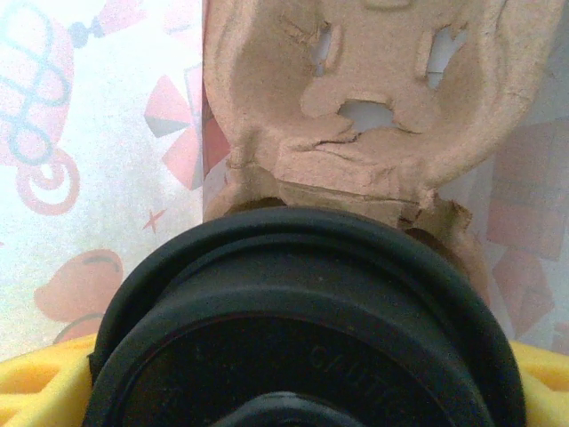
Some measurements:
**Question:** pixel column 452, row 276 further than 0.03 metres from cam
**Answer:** yes

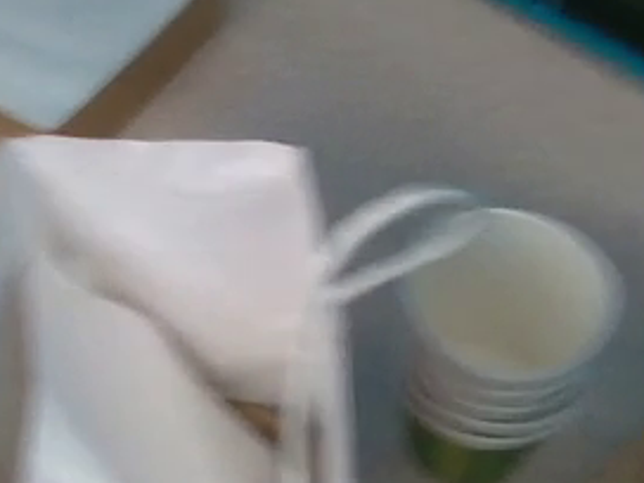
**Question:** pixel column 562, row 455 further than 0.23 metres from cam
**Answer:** yes

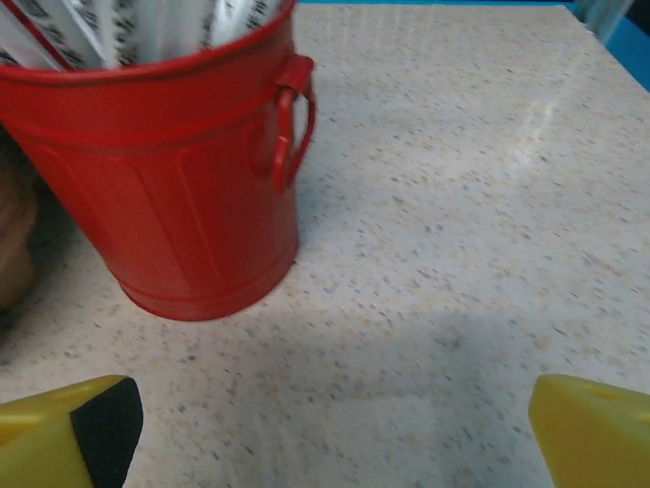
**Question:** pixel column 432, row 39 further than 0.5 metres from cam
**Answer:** no

